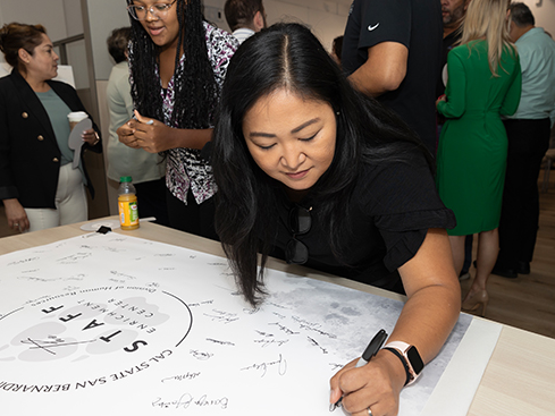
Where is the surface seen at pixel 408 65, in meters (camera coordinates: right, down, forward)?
(0.38, -0.42, 1.28)

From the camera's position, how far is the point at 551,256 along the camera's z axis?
2.85 m

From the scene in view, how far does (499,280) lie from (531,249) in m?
0.28

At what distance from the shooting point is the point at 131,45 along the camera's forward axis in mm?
1372

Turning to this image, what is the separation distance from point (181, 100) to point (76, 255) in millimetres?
536

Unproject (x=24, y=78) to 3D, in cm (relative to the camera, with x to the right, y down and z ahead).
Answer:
(-114, -58, 190)

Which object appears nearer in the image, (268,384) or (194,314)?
(268,384)

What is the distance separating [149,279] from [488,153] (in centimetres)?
158

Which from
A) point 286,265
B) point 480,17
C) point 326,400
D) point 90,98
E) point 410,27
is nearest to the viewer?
point 326,400

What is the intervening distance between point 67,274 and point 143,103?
65cm

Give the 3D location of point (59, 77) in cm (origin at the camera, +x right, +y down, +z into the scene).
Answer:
(-146, -87, 283)

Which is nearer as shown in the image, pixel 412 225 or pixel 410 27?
pixel 412 225

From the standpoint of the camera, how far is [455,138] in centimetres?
190

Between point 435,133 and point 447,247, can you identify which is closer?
point 447,247

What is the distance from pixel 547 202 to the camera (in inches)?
176

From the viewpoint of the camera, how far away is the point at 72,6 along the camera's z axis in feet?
14.6

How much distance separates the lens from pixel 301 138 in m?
0.66

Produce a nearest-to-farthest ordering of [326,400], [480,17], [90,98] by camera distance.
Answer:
[326,400]
[480,17]
[90,98]

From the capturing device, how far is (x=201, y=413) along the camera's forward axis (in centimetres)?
50

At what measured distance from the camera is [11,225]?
1.84 meters

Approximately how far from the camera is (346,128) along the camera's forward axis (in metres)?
0.74

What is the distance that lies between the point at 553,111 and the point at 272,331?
2.34 meters
